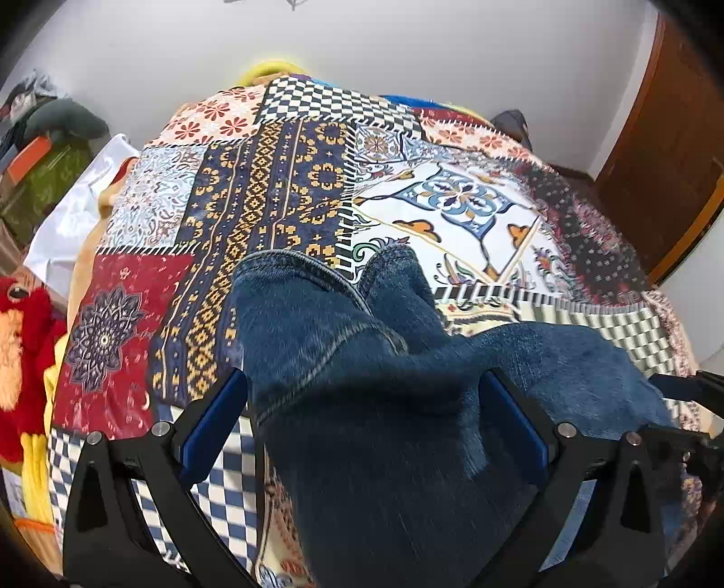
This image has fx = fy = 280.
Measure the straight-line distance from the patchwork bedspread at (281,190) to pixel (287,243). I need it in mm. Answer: 83 mm.
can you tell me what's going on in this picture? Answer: a crumpled piece of blue denim clothing is lying on a bed with a colorful patchwork-patterned cover, with black gripper fingers with blue pads reaching in from the bottom and right.
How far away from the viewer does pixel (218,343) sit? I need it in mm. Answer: 169 mm.
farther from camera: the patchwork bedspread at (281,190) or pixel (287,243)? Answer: The patchwork bedspread at (281,190).
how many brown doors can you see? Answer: just one
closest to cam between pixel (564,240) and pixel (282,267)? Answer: Pixel (282,267).
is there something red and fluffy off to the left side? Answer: yes, there's a red fluffy thing at the left edge.
